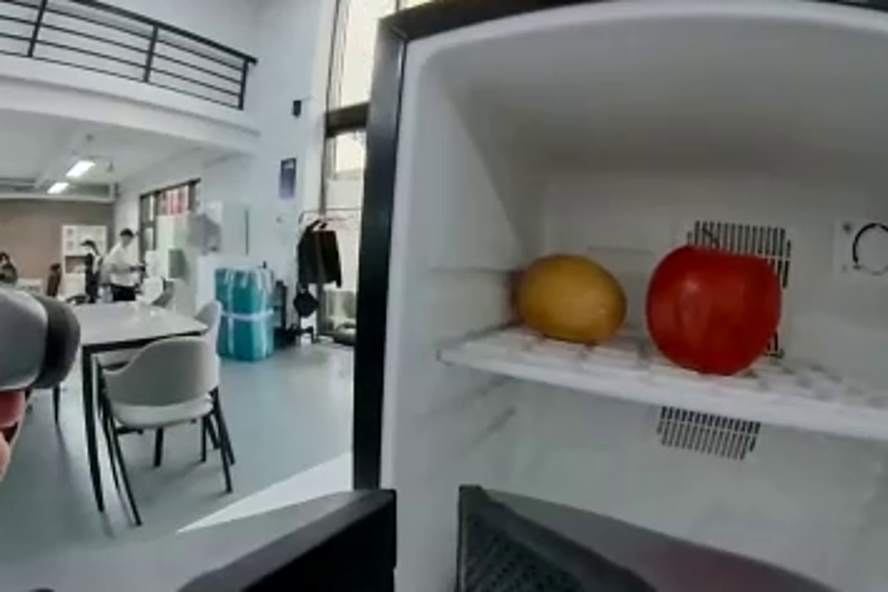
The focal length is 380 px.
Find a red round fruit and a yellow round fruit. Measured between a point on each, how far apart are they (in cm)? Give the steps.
Red round fruit: at (713, 307), depth ~ 16.7 cm
Yellow round fruit: at (568, 299), depth ~ 23.4 cm
Offset across the image ~ 5.6 cm
Depth offset = 23.4 - 16.7 = 6.7 cm
Total distance = sqrt(offset across the image**2 + depth offset**2) = sqrt(5.6**2 + 6.7**2) = 8.7 cm
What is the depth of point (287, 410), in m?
2.422
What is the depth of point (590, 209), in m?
0.303
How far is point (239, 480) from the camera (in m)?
1.589
